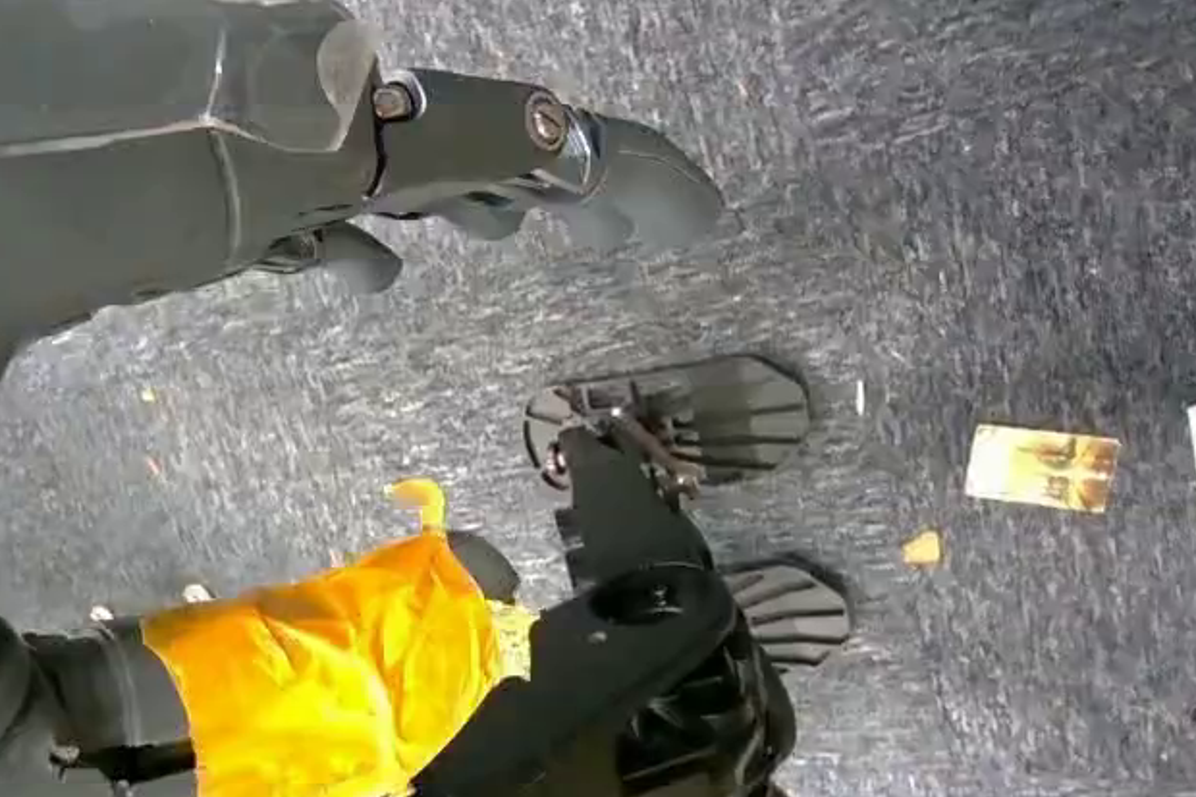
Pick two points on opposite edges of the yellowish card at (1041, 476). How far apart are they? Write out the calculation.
True size ≈ 5.3 cm
Edge pixels: (1038, 504), (1047, 431)
Size in the image = √((1047 − 1038)² + (504 − 431)²) = 74 px
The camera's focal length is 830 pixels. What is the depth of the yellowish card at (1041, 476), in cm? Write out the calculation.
Depth = focal length × true size ÷ size in the image = 830 × 5.3 ÷ 74 = 59.4 cm
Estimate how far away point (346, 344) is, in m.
0.800
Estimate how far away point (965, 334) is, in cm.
56.7
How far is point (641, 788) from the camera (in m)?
0.257
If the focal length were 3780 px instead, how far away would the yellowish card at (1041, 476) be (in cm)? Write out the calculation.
Depth = focal length × true size ÷ size in the image = 3780 × 5.3 ÷ 74 = 270.7 cm
